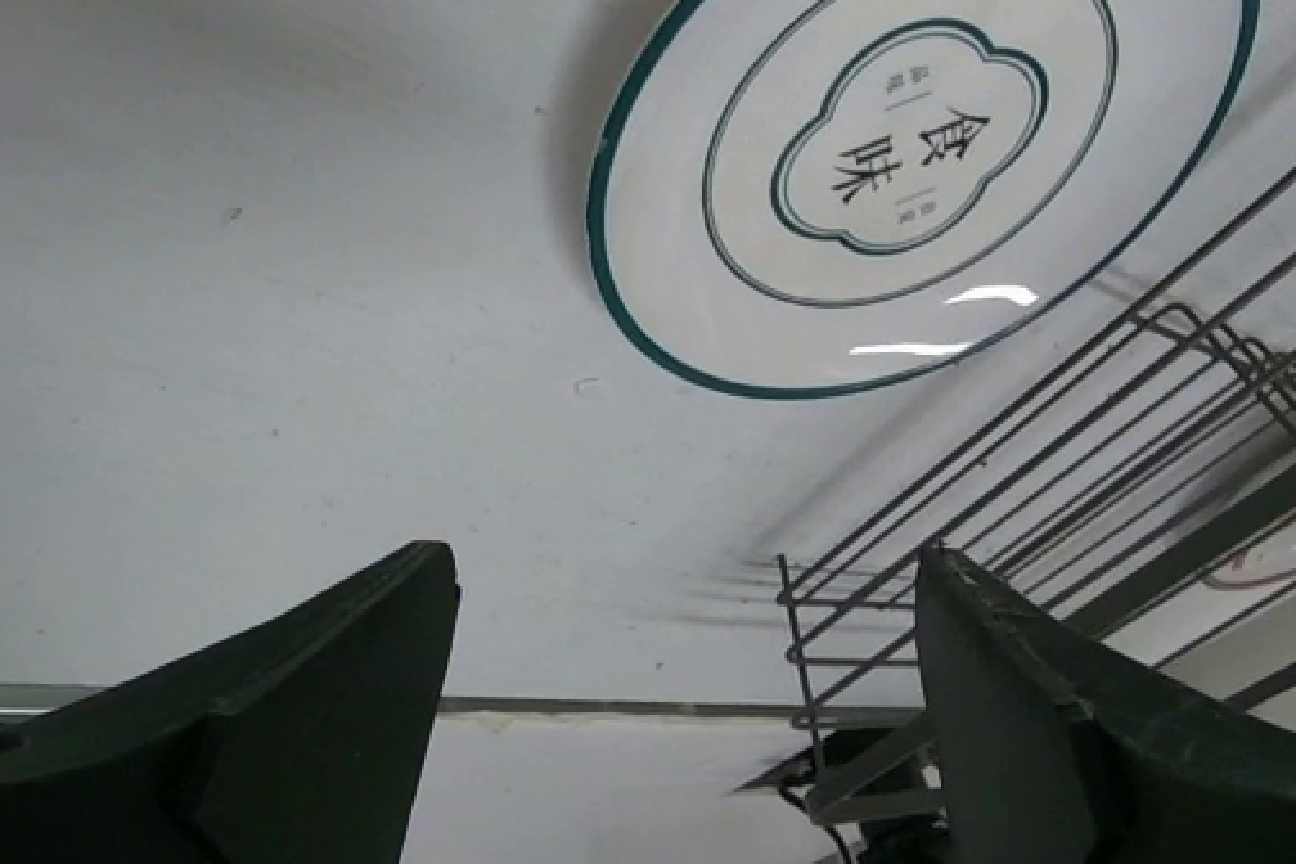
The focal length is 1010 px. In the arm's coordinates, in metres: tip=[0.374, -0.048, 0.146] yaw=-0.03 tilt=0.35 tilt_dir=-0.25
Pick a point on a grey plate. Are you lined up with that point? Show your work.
Grey plate: pixel (916, 137)
Going straight down, the gripper lands at: (495, 64)
Gap right in the image ~ 0.107 m
Gap up in the image ~ -0.043 m
Image right, in the arm's axes = (cos(yaw), sin(yaw)) = (cos(-0.03), sin(-0.03)) = (1.000, -0.030)
Image up, in the arm's axes = (-sin(yaw), cos(yaw)) = (0.030, 1.000)
Move = gap right * image right + gap up * image up = 0.107 * (1.000, -0.030) + (-0.043) * (0.030, 1.000) = (0.106, -0.046) m
Target = tip + move = (0.374, -0.048) + (0.106, -0.046) = (0.480, -0.094) m
Distance to move = sqrt(0.106**2 + (-0.046)**2) = 0.116 m
Lined up (within 0.02 m)? 0.116 >= 0.02, so no
